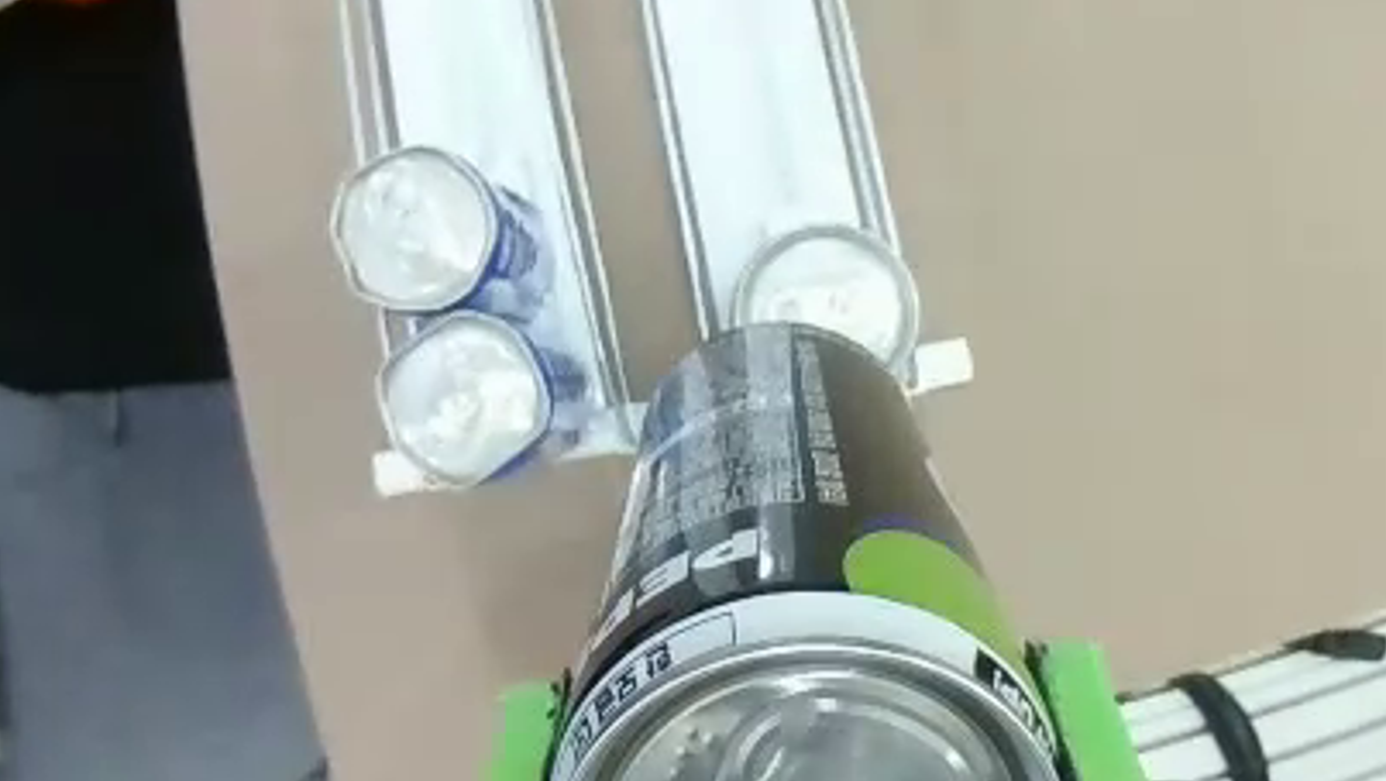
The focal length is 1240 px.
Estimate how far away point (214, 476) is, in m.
1.411
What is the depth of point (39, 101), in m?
0.982
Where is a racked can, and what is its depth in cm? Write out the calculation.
Location: (472, 397)
Endpoints: (444, 316), (514, 466)
Apparent size = √((514 - 444)² + (466 - 316)²) = 166 px
Actual size ≈ 5.0 cm
Depth = focal length × actual size / apparent size = 1240 × 5.0 / 166 = 37.3 cm
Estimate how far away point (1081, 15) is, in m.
0.515
